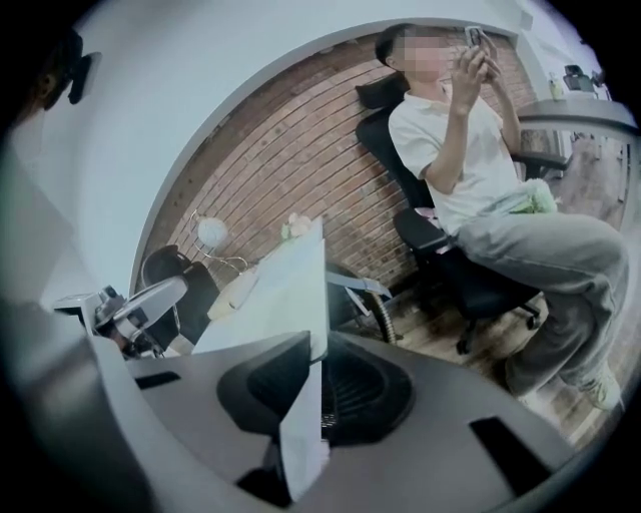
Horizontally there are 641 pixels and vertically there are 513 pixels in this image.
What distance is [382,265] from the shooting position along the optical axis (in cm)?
89.1

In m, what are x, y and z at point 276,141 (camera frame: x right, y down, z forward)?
(-0.212, -0.542, 0.586)

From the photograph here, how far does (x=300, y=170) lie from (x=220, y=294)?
2.182 ft

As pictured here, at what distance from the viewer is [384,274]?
922 mm

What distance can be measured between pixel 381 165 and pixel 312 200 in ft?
1.248

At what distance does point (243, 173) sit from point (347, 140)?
20.58 inches

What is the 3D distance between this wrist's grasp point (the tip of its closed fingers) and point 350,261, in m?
0.785

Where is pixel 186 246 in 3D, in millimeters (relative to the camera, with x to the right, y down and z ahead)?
(-911, -73, 812)

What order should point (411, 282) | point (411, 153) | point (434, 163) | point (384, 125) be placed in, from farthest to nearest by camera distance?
point (411, 282) → point (384, 125) → point (411, 153) → point (434, 163)

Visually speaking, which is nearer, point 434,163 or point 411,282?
point 434,163

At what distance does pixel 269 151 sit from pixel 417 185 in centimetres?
67.4

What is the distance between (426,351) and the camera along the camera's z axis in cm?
61.0

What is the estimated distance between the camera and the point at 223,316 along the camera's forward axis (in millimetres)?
459

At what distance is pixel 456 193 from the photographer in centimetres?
36.9

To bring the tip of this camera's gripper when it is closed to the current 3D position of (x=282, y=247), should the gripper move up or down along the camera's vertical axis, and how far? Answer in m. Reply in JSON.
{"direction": "up", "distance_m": 0.098}

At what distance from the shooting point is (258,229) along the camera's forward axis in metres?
0.781

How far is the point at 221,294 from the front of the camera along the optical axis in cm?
55.3

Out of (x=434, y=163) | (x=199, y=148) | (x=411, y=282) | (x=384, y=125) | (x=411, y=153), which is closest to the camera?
(x=434, y=163)

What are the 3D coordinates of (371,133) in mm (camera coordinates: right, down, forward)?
(205, -525, 515)

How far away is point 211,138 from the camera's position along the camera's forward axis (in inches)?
21.43

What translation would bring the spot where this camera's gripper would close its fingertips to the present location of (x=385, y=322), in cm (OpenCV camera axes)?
(15.4, 9.8, 21.9)

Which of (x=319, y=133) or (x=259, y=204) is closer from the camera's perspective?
(x=319, y=133)

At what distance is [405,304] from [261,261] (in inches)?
36.40

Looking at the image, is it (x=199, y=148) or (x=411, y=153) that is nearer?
(x=411, y=153)

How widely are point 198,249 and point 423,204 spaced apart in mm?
1273

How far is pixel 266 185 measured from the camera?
2.226 ft

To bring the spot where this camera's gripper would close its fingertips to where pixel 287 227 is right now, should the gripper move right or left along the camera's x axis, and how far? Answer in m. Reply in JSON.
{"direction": "left", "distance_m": 0.143}
